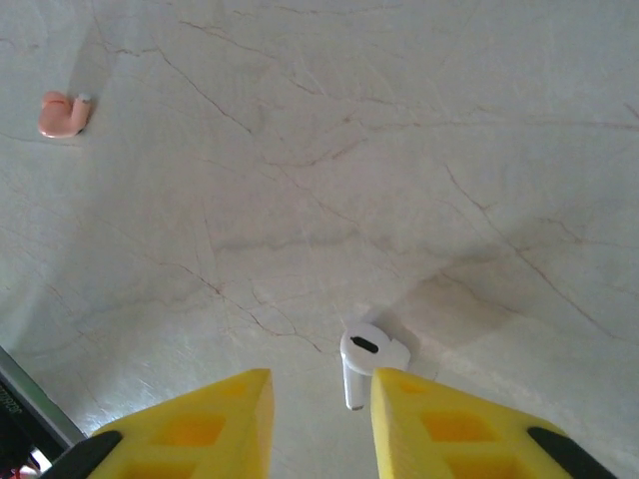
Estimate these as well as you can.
Operator: How wide is the pink earbud near (63, 120), for grasping purposes? Roughly is fine.
Robot: Maybe 0.02 meters.
Operator: In terms of distance to the camera, which is greater: the pink earbud near (63, 120) or the white earbud near (366, 349)?
Robot: The pink earbud is the farther one.
